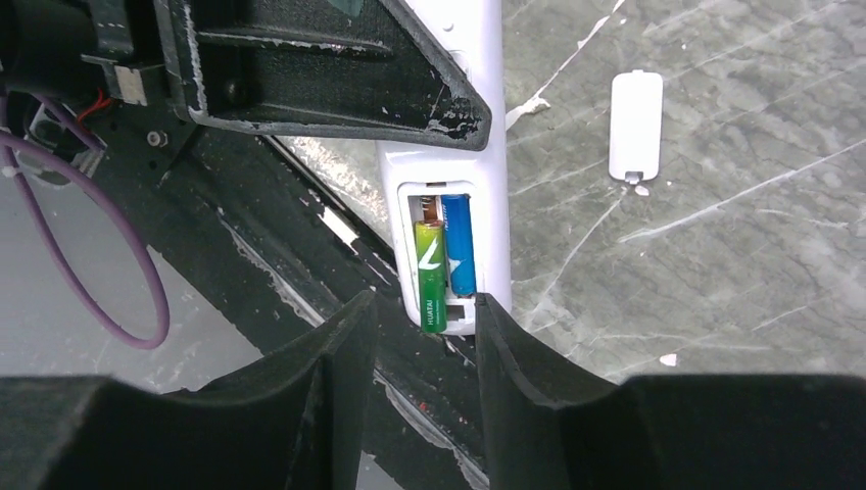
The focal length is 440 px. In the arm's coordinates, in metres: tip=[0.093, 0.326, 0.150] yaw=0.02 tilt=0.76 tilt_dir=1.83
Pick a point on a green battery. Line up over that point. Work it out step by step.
Green battery: at (428, 229)
Where the gripper would land: (435, 287)
Offset right in the image ~ -0.002 m
Offset up in the image ~ 0.022 m
Image right, in the arm's axes = (cos(yaw), sin(yaw)) = (cos(0.02), sin(0.02)) = (1.000, 0.020)
Image up, in the arm's axes = (-sin(yaw), cos(yaw)) = (-0.020, 1.000)
Move = offset right * image right + offset up * image up = -0.002 * (1.000, 0.020) + 0.022 * (-0.020, 1.000) = (-0.002, 0.022) m
Goal = tip + move = (0.093, 0.326) + (-0.002, 0.022) = (0.091, 0.348) m
Length of the move = sqrt((-0.002)**2 + 0.022**2) = 0.022 m
Lined up before the move (within 0.02 m)? 0.022 >= 0.02, so no
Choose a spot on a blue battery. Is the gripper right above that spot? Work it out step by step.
Blue battery: at (455, 203)
Where the gripper would land: (435, 287)
Offset right in the image ~ 0.009 m
Offset up in the image ~ 0.031 m
Image right, in the arm's axes = (cos(yaw), sin(yaw)) = (cos(0.02), sin(0.02)) = (1.000, 0.020)
Image up, in the arm's axes = (-sin(yaw), cos(yaw)) = (-0.020, 1.000)
Move = offset right * image right + offset up * image up = 0.009 * (1.000, 0.020) + 0.031 * (-0.020, 1.000) = (0.008, 0.031) m
Goal = tip + move = (0.093, 0.326) + (0.008, 0.031) = (0.101, 0.357) m
Length of the move = sqrt(0.008**2 + 0.031**2) = 0.032 m
Lined up (within 0.02 m)? 0.032 >= 0.02, so no
